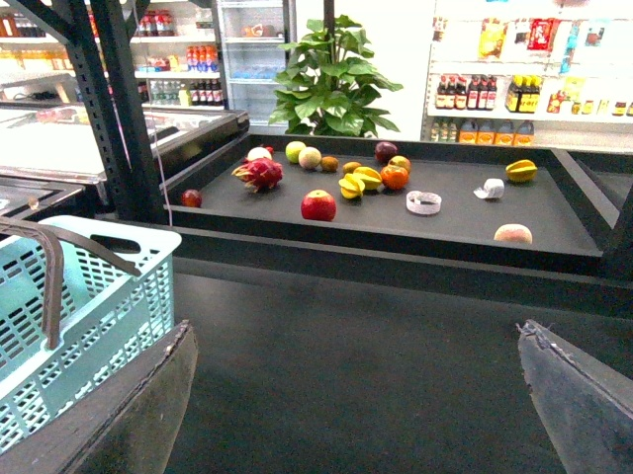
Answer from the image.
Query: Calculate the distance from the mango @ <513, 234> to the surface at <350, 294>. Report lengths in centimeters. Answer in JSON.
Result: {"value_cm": 44.2}
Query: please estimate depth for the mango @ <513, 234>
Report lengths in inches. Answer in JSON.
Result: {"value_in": 36.6}
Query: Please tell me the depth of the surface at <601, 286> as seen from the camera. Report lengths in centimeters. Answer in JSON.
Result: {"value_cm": 71.0}
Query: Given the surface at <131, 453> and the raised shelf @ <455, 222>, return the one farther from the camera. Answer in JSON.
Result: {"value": "raised shelf @ <455, 222>"}
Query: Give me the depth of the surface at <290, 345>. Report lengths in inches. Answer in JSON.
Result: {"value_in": 26.5}
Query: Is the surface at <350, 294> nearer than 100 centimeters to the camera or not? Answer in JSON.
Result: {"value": true}
